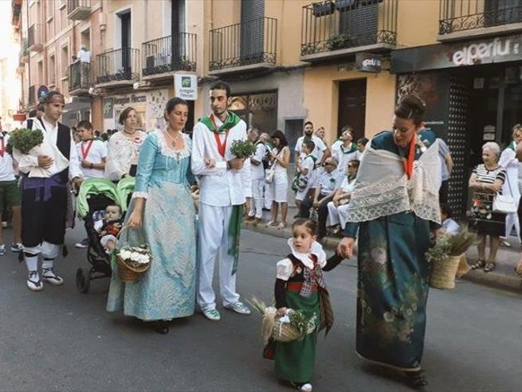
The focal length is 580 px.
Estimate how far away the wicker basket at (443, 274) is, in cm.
383.2
